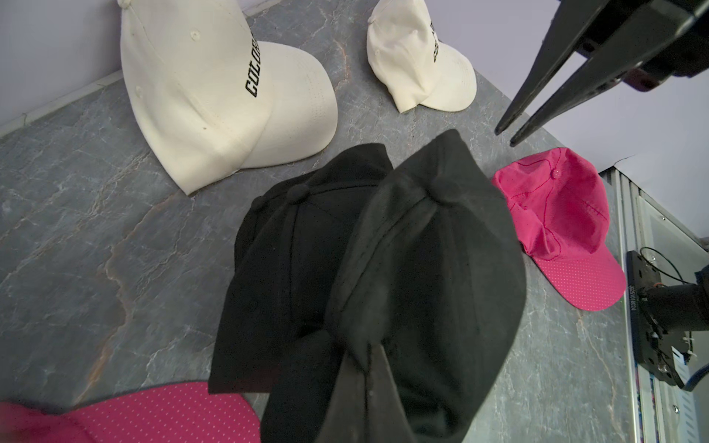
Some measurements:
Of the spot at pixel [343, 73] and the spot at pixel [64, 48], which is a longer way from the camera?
The spot at pixel [343, 73]
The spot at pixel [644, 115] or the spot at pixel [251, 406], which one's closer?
The spot at pixel [251, 406]
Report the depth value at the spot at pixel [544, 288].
35.4 cm
